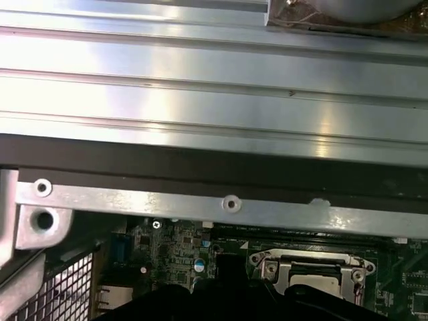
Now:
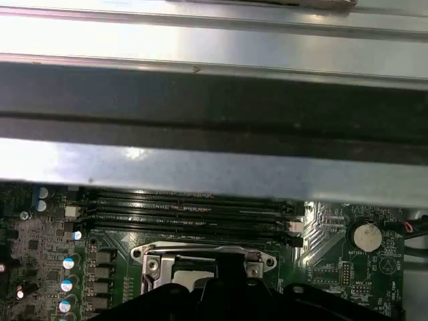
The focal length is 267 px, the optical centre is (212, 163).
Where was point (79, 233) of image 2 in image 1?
[208, 241]
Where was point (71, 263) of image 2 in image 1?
[202, 267]
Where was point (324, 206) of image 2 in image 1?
hidden
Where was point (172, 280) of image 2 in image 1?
[289, 282]
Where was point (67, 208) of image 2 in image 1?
[204, 222]
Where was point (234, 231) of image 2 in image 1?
[339, 241]
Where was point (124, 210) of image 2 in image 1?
hidden
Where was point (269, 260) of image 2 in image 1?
[368, 266]
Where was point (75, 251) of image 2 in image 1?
[200, 256]
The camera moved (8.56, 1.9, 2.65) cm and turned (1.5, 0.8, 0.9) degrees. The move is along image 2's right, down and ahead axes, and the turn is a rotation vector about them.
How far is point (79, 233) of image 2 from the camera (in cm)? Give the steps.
Same point in image 1: (208, 241)
Lens distortion: small
Without the rotation = (208, 241) rotated by (-1.5, -0.8, -0.9) degrees = (206, 249)
Shift in x = 206 - 79 = 127 px
Pixels from centre = 206 - 212 = -6 px
Depth = (focal length · move right - pixels from centre · move ahead) / shift = (267 · 8.56 - (-6) · 2.65) / 127 = (2285.52 - (-15.9)) / 127 = 2301.42 / 127 = 18.1 cm
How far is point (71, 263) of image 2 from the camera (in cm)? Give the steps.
Same point in image 1: (202, 267)
Lens distortion: small
Without the rotation = (202, 267) rotated by (-1.5, -0.8, -0.9) degrees = (200, 275)
Shift in x = 200 - 71 = 129 px
Pixels from centre = 200 - 212 = -12 px
Depth = (focal length · move right - pixels from centre · move ahead) / shift = (267 · 8.56 - (-12) · 2.65) / 129 = (2285.52 - (-31.8)) / 129 = 2317.32 / 129 = 18.0 cm
